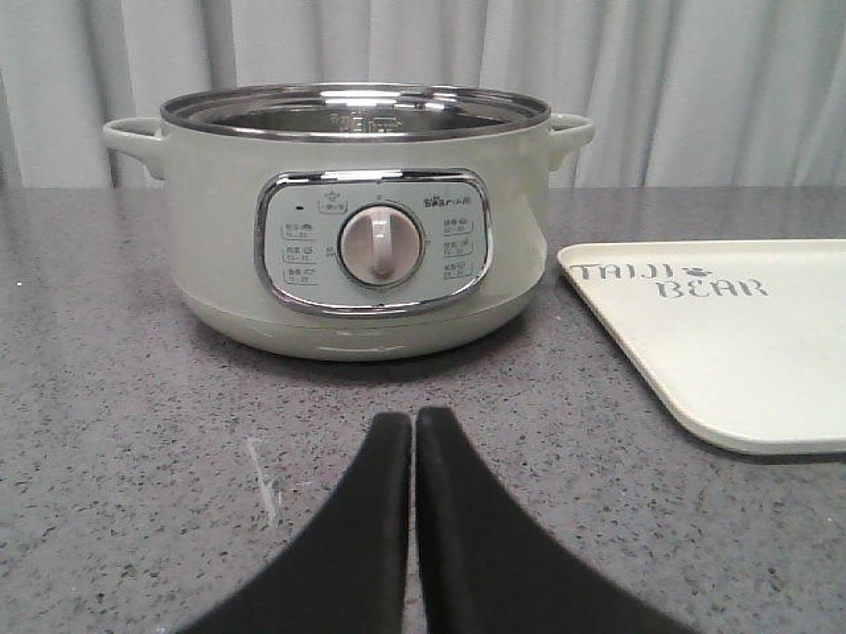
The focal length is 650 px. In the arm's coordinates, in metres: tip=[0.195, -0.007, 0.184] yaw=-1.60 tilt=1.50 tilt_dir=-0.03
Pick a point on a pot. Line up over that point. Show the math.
Pot: pixel (356, 239)
Spot straight below the gripper: below the picture
Offset right in the picture: about -0.021 m
Offset up in the picture: about 0.194 m
Picture right, in the arm's axes = (cos(yaw), sin(yaw)) = (cos(-1.60), sin(-1.60)) = (-0.029, -1.000)
Picture up, in the arm's axes = (-sin(yaw), cos(yaw)) = (1.000, -0.029)
Move = offset right * picture right + offset up * picture up = -0.021 * (-0.029, -1.000) + 0.194 * (1.000, -0.029) = (0.195, 0.015) m
Goal = tip + move = (0.195, -0.007) + (0.195, 0.015) = (0.390, 0.008) m
Length of the move = sqrt(0.195^2 + 0.015^2) = 0.196 m
Lined up already (within 0.02 m)? 0.196 >= 0.02, so no
